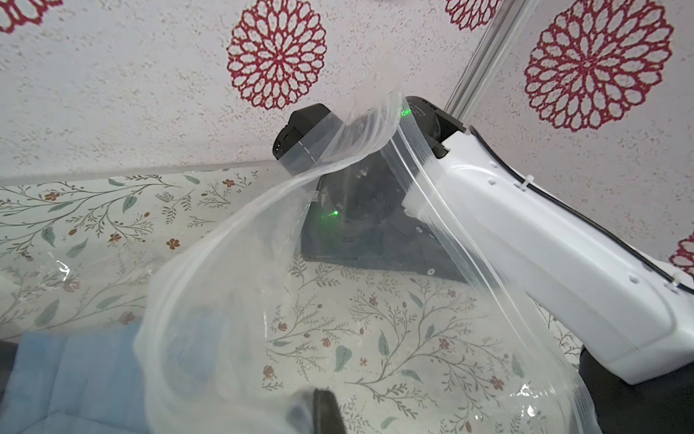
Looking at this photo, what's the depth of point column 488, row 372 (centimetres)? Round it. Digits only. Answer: 44
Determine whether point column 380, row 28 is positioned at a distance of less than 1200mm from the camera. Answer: Yes
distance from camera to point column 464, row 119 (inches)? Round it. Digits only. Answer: 32
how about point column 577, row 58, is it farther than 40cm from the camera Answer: Yes
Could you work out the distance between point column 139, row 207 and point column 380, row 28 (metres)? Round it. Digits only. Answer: 0.47
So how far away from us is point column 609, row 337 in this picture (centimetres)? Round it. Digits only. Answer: 21
